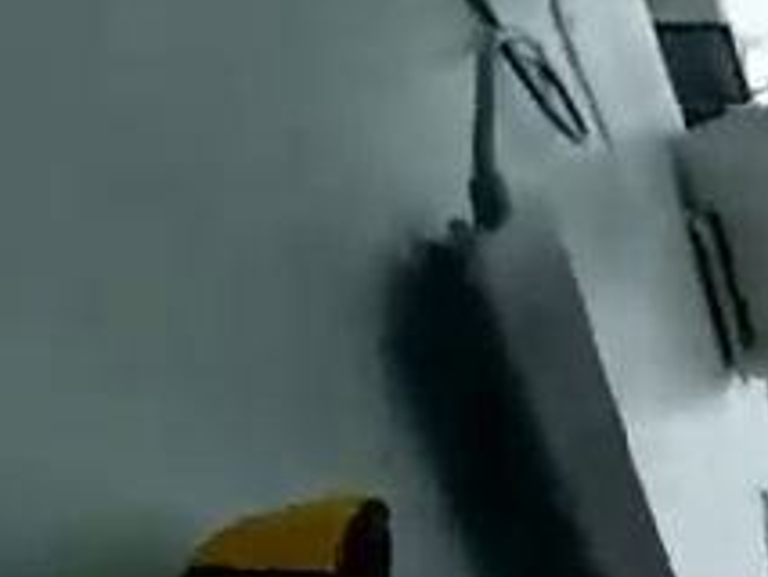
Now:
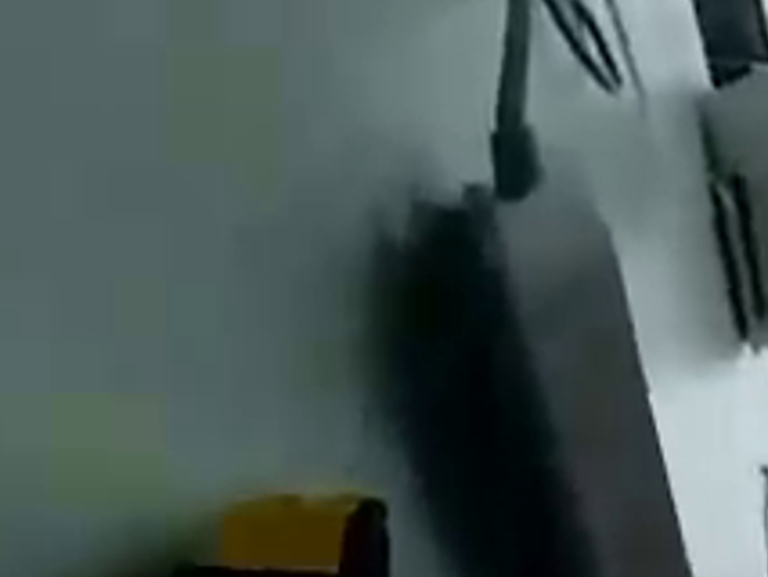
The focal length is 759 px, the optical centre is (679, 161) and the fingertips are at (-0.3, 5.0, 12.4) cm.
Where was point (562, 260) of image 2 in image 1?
[534, 281]
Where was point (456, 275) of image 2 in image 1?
[449, 301]
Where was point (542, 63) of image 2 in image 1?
[510, 122]
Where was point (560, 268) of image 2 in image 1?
[533, 288]
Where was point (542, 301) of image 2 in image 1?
[520, 317]
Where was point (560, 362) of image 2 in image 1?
[539, 373]
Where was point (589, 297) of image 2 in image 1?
[559, 313]
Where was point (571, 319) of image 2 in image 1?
[546, 333]
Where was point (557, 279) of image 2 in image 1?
[531, 298]
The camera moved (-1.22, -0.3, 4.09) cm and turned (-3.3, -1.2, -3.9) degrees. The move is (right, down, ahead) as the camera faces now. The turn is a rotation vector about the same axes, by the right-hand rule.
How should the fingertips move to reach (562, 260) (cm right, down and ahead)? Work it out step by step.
Same point in image 1: (534, 281)
Lens distortion: small
Corrected for the turn = (534, 281) rotated by (3.3, 1.2, 3.9) degrees = (545, 227)
Parallax in y = 227 − 260 = -33 px
Pixels from centre = 227 − 161 = 66 px
Depth = (focal length × move down − pixels from centre × move ahead) ÷ parallax = (759 × (-0.3) − 66 × 4.09) ÷ (-33) = (-227.7 − 269.94) ÷ (-33) = -497.64 ÷ (-33) = 15.1 cm
Right of the camera = (x − centre x) × depth ÷ focal length = (562 − 679) × 15.1 ÷ 759 = -2.3 cm
Down from the camera = (y − centre y) × depth ÷ focal length = (260 − 161) × 15.1 ÷ 759 = 2.0 cm
From the fingertips = (right, down, depth) − fingertips = (-2.3, 2.0, 15.1) − (-0.3, 5.0, 12.4) = (-2.0, -3.0, 2.7) cm
Would closing now pinch that exact spot? no
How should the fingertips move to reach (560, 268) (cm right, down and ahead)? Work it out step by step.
Same point in image 1: (533, 288)
Lens distortion: small
Corrected for the turn = (533, 288) rotated by (3.3, 1.2, 3.9) degrees = (544, 234)
Parallax in y = 234 − 268 = -34 px
Pixels from centre = 234 − 161 = 73 px
Depth = (focal length × move down − pixels from centre × move ahead) ÷ parallax = (759 × (-0.3) − 73 × 4.09) ÷ (-34) = (-227.7 − 298.57) ÷ (-34) = -526.27 ÷ (-34) = 15.5 cm
Right of the camera = (x − centre x) × depth ÷ focal length = (560 − 679) × 15.5 ÷ 759 = -2.4 cm
Down from the camera = (y − centre y) × depth ÷ focal length = (268 − 161) × 15.5 ÷ 759 = 2.2 cm
From the fingertips = (right, down, depth) − fingertips = (-2.4, 2.2, 15.5) − (-0.3, 5.0, 12.4) = (-2.1, -2.8, 3.1) cm
Would closing now pinch that exact spot? no
